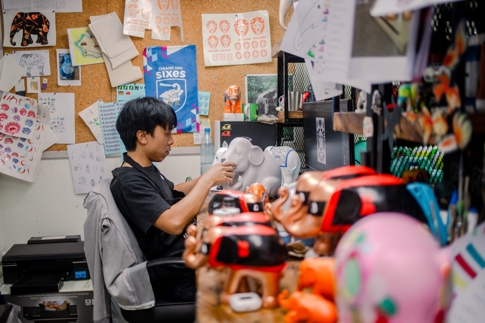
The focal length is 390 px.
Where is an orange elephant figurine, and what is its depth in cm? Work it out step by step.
Pixel: (318, 276)
Edges: (306, 258), (333, 299)
Size in pixels = √((333 − 306)² + (299 − 258)²) = 49 px
True size ≈ 7.8 cm
Depth = focal length × true size ÷ size in pixels = 390 × 7.8 ÷ 49 = 62.1 cm
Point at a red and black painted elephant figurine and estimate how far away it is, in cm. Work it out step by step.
Pixel: (240, 256)
Edges: (186, 239), (283, 269)
Size in pixels = √((283 − 186)² + (269 − 239)²) = 102 px
True size ≈ 17.6 cm
Depth = focal length × true size ÷ size in pixels = 390 × 17.6 ÷ 102 = 67.3 cm
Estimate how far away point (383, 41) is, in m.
0.611
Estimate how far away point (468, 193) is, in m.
0.606
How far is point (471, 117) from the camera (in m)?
0.564
